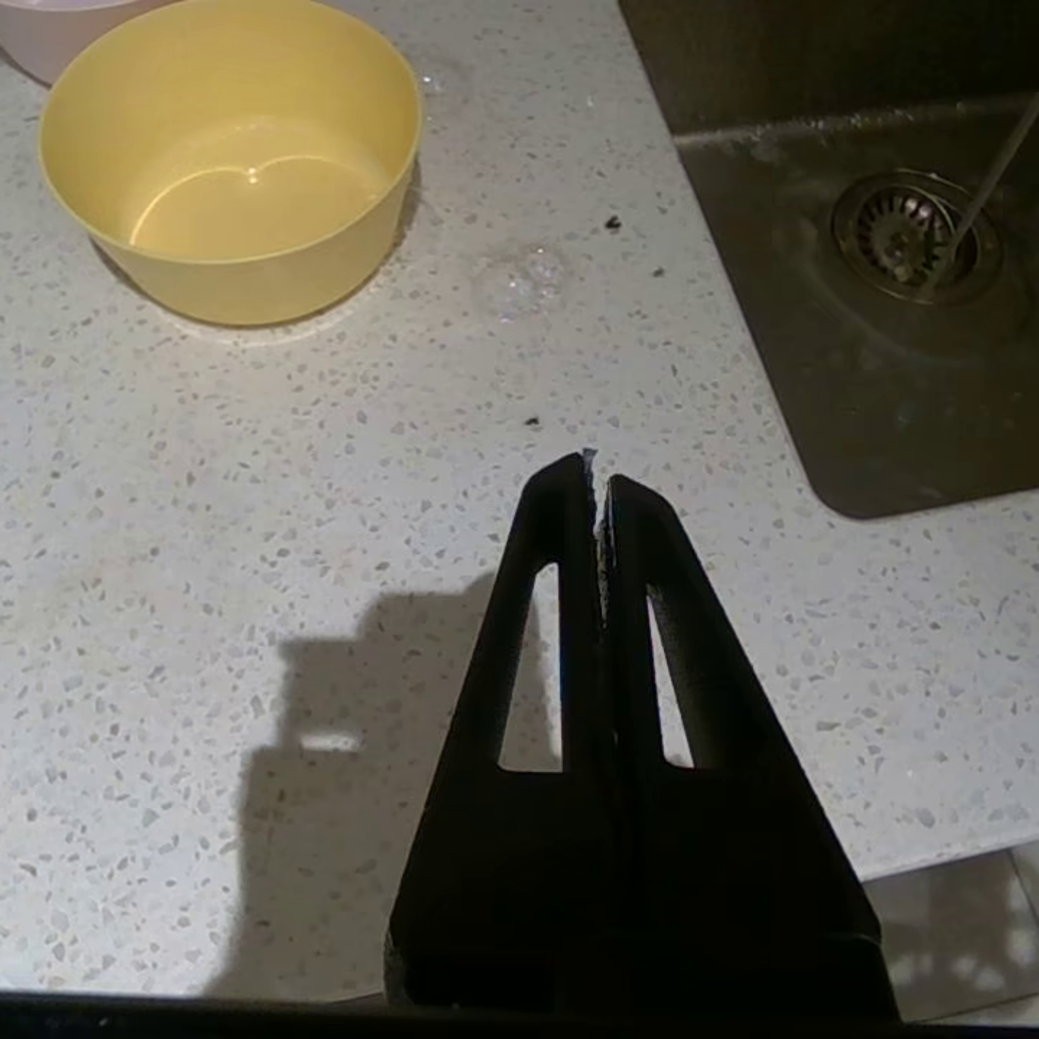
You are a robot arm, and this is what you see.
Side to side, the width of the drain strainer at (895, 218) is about 11.4 cm.
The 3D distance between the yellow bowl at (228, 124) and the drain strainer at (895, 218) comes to 48.0 cm.
